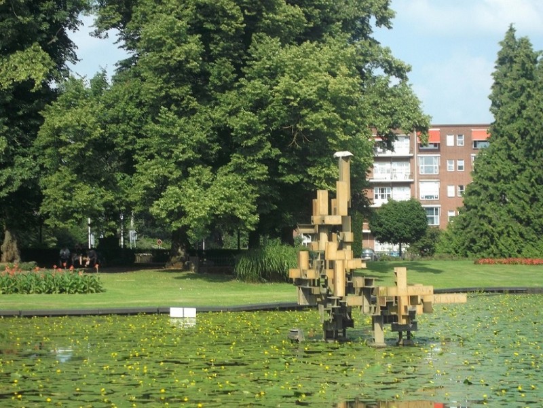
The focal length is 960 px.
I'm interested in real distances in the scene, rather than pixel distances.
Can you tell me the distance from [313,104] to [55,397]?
3175 centimetres

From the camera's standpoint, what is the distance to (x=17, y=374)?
1548 cm

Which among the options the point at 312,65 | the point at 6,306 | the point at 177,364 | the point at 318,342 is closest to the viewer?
the point at 177,364

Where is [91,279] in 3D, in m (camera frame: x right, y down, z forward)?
(-7.04, 2.94, 37.78)

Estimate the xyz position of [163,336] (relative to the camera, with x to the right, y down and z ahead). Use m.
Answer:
(-2.42, 2.96, 21.64)

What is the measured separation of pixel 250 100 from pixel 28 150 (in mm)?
11520

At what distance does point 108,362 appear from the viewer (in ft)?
56.5

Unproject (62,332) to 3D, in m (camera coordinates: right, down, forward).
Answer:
(-4.97, 3.05, 22.97)

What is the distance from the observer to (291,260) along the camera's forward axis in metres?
44.6

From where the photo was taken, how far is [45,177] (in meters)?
46.0

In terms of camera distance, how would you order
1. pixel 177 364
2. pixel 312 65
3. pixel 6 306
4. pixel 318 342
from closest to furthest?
pixel 177 364, pixel 318 342, pixel 6 306, pixel 312 65

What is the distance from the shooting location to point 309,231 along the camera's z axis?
2242 centimetres

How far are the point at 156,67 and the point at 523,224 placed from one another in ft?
127

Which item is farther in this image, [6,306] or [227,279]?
[227,279]

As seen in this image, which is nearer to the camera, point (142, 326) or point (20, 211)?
point (142, 326)

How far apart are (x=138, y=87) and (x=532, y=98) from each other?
38.1 meters

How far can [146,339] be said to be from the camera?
825 inches

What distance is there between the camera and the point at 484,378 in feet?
50.2

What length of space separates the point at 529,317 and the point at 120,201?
23627 millimetres

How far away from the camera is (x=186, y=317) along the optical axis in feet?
88.1

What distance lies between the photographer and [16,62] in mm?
45156

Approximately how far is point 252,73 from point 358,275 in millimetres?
12694
